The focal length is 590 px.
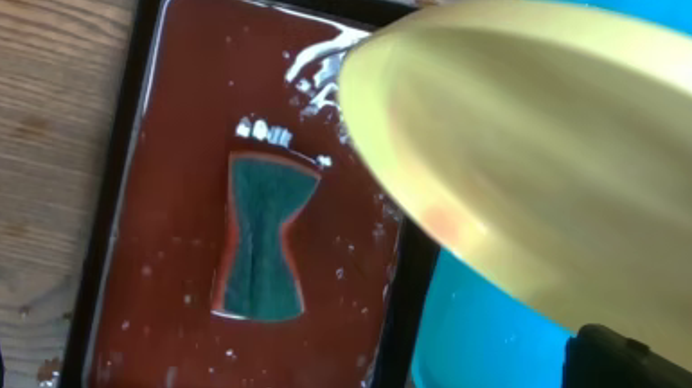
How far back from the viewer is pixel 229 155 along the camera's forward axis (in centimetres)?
33.8

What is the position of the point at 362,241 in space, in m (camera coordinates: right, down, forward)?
(0.009, 0.028, 0.363)

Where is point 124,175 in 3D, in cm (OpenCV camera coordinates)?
(-12.7, -1.1, 32.5)

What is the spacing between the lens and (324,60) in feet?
1.13

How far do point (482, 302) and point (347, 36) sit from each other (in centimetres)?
18.7

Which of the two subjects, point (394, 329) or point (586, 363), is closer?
point (586, 363)

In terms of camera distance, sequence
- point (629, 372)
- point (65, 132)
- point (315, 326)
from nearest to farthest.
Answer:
point (629, 372)
point (65, 132)
point (315, 326)

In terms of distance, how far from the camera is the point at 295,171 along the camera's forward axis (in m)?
0.32

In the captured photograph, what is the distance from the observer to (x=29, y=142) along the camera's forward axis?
1.030 ft

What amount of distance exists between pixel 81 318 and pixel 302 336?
0.13 meters

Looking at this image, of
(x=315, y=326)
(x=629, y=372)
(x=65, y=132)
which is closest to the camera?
(x=629, y=372)

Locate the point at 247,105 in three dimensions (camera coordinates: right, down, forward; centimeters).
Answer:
(-5.9, -5.2, 33.7)

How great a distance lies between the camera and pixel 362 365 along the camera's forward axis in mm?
372

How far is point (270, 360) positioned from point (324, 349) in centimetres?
3.3

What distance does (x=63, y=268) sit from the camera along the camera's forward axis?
327 millimetres

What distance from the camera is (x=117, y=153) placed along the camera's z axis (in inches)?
12.69

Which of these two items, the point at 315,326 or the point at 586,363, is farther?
the point at 315,326

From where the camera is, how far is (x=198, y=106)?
1.085ft

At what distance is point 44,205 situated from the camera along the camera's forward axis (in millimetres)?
320

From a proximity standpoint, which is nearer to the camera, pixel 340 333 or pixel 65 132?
pixel 65 132

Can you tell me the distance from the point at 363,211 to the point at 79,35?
196 millimetres

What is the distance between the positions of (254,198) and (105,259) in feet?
0.32

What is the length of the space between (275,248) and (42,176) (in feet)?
0.46
